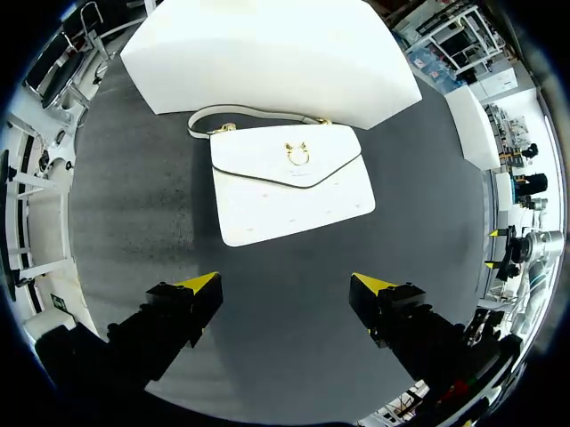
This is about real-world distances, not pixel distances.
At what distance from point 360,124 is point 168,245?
369mm

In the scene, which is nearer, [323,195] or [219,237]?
[323,195]

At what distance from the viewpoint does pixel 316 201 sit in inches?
8.43

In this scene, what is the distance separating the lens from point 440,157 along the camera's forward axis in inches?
16.15

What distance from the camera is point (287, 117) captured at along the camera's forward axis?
0.900 feet

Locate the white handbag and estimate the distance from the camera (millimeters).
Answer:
[289, 182], 203 millimeters

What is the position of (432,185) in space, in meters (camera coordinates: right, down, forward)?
(0.391, -0.071, 0.383)

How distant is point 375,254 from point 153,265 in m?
0.371

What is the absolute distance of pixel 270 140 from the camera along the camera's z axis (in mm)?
206

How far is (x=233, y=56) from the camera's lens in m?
0.133

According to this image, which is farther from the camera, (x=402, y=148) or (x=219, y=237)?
(x=402, y=148)

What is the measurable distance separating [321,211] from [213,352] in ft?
0.932

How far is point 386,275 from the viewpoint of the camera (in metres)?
0.323

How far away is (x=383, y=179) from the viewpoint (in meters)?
0.328

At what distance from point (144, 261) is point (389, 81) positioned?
0.410m

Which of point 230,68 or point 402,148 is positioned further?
point 402,148

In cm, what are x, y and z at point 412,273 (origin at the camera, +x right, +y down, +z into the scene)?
(29.8, 14.3, 34.8)

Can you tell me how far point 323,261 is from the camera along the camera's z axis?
28.6 cm
